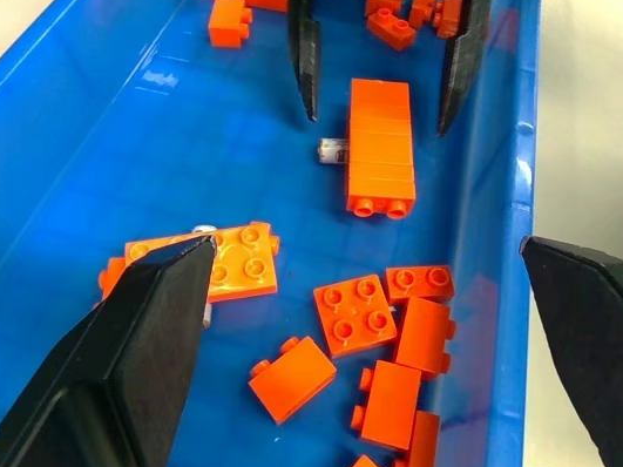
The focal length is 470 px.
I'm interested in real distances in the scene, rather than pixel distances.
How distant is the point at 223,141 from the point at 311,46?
0.223ft

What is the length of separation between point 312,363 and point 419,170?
118 millimetres

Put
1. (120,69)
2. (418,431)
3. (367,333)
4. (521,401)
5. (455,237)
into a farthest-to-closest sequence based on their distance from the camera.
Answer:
(120,69), (455,237), (367,333), (418,431), (521,401)

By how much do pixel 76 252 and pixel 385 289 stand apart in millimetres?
141

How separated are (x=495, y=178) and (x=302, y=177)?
0.312 feet

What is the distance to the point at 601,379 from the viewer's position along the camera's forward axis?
7.1 cm

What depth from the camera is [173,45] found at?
283 mm

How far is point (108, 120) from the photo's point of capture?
254 mm

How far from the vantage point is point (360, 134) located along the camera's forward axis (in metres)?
0.22

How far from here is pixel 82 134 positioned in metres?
0.24

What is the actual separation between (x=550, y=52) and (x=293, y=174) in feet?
0.67

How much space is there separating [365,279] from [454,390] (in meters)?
0.06

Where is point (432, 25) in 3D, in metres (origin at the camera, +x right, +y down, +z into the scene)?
(0.080, -0.138, 0.300)

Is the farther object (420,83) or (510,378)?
(420,83)

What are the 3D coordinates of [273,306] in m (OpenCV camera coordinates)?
(-0.016, 0.032, 0.204)

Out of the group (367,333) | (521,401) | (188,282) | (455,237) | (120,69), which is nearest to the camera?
(188,282)

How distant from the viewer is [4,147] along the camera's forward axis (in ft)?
0.66

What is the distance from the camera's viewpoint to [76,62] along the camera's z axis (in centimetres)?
22.7

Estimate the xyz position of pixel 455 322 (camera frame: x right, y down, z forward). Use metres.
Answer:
(0.060, 0.037, 0.190)

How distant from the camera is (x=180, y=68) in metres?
0.27

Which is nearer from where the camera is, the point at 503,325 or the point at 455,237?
the point at 503,325

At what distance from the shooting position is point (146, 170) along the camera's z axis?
23.9 centimetres

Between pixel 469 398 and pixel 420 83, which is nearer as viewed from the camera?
pixel 469 398
